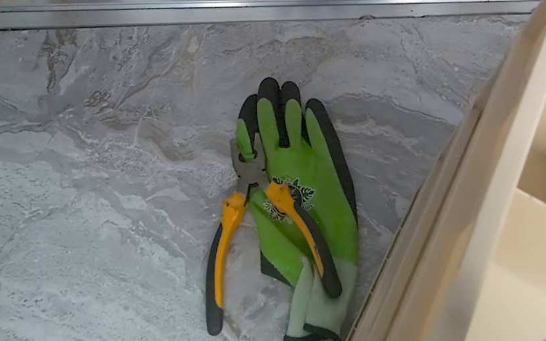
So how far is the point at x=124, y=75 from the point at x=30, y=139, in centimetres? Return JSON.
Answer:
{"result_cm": 9.9}
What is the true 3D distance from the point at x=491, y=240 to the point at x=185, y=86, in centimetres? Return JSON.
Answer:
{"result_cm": 39.7}
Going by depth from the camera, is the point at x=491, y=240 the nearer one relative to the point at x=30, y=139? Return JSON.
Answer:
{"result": true}
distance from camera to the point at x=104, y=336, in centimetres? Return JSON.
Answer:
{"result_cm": 38.6}
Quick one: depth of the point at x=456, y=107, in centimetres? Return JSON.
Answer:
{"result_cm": 44.8}
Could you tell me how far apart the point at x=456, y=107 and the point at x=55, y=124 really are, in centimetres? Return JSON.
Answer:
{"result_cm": 39.8}
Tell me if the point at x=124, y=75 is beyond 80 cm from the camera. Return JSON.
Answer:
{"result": false}
